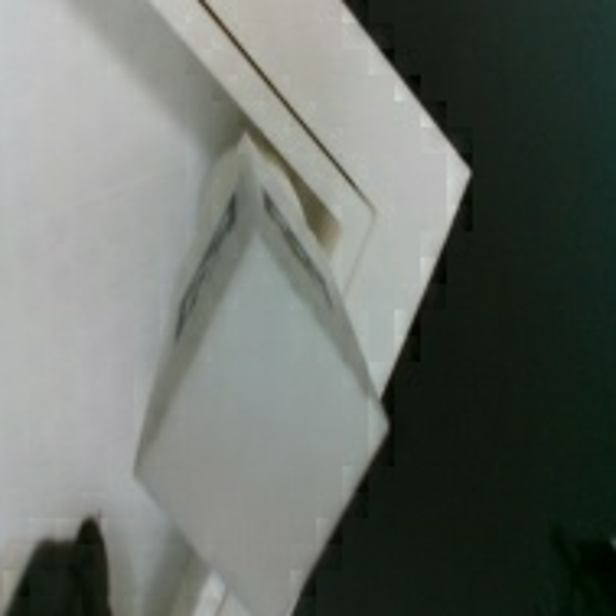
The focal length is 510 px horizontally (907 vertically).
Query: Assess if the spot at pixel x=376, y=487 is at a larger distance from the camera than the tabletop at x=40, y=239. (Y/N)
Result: Y
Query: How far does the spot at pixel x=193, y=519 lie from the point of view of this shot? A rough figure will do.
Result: 8cm
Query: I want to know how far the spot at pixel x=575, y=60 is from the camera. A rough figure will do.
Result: 18cm
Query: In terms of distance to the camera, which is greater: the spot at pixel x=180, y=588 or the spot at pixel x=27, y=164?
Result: the spot at pixel x=180, y=588
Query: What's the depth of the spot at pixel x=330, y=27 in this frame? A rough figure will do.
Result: 14cm
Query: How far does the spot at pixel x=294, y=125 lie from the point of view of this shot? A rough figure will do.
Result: 14cm
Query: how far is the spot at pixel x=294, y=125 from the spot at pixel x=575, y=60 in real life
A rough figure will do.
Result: 10cm
